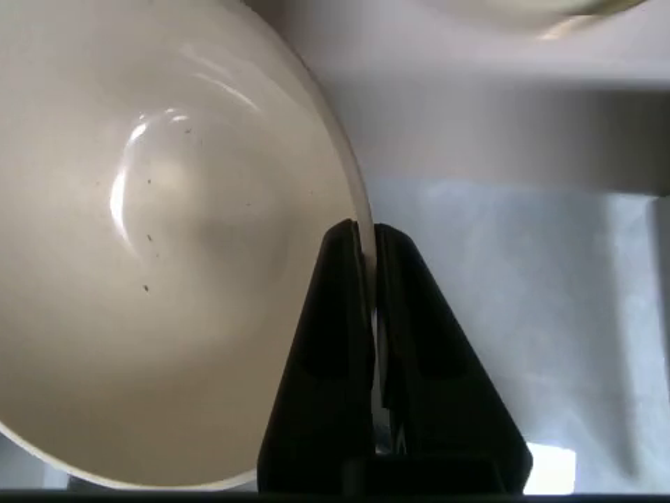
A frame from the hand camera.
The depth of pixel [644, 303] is 55.2cm.
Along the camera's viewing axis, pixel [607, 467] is 56.5cm out.
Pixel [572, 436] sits 57.4cm from the camera.
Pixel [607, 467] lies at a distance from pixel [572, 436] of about 5.3cm.
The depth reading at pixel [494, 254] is 58.5cm.
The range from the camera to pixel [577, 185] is 47.8cm.
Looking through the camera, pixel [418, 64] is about 25.0cm away.
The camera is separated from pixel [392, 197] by 55.4cm.
